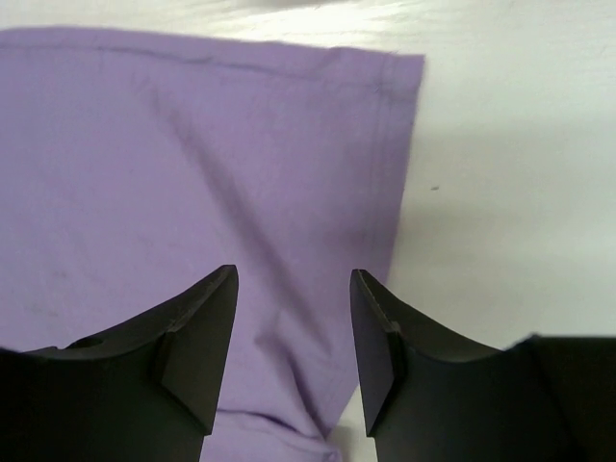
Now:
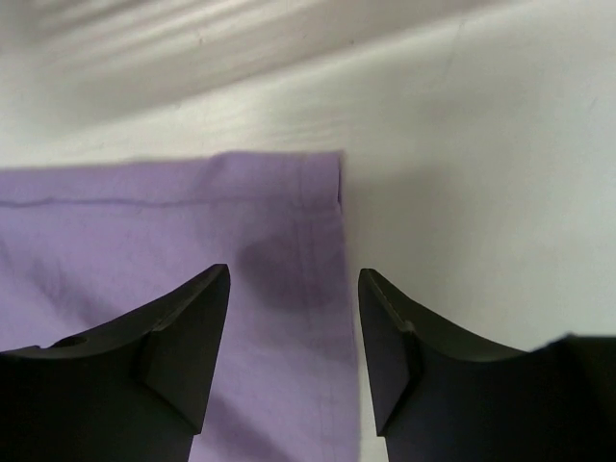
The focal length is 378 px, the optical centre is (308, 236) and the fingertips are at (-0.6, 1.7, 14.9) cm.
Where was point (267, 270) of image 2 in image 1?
[346, 155]
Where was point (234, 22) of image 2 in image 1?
out of view
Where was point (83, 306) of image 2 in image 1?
[199, 155]
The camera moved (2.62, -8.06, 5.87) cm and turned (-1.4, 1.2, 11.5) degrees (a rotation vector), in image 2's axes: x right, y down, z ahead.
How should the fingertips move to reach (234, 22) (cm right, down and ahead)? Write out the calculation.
Same point in image 1: out of view, so can't triangulate
Estimated depth ≈ 13.0 cm
Right of the camera ≈ -2.6 cm
Down from the camera ≈ -7.5 cm
From the fingertips = (right, down, depth) - fingertips = (-2.6, -7.5, 13.0) - (-0.6, 1.7, 14.9) = (-2.0, -9.2, -1.9) cm
Between the fingers? no
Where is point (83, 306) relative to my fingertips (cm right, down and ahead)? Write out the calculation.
Same point in image 1: (199, 155)
Lens distortion: small
With the camera's turn undone = (199, 155) rotated by (1.4, -1.2, -11.5) degrees = (175, 169)
Disparity in y = 169 - 306 = -137 px
Pixels from centre = 169 - 236 = -67 px
Depth = (focal length · move down - pixels from centre · move ahead) / disparity = (378 · (-8.06) - (-67) · 5.87) / (-137) = (-3046.68 - (-393.29)) / (-137) = -2653.39 / (-137) = 19.4 cm
Right of the camera ≈ -11.7 cm
Down from the camera ≈ 3.6 cm
From the fingertips = (right, down, depth) - fingertips = (-11.7, 3.6, 19.4) - (-0.6, 1.7, 14.9) = (-11.1, 1.9, 4.5) cm
Between the fingers? no
